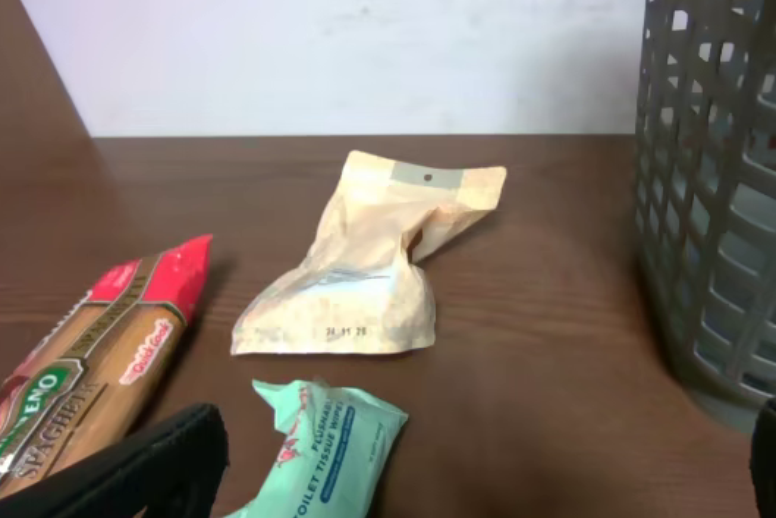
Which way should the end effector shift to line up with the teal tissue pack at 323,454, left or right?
left
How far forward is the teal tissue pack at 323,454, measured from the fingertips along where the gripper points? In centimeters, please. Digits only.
8.3
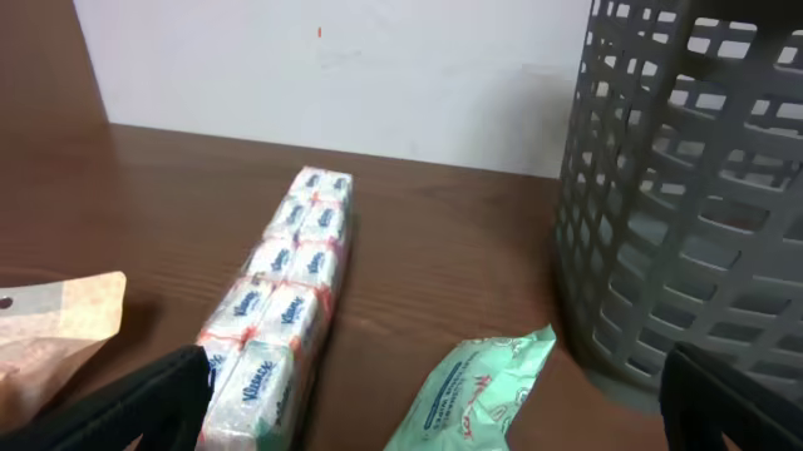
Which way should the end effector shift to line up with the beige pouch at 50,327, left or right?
left
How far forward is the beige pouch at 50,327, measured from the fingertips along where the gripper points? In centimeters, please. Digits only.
12.9
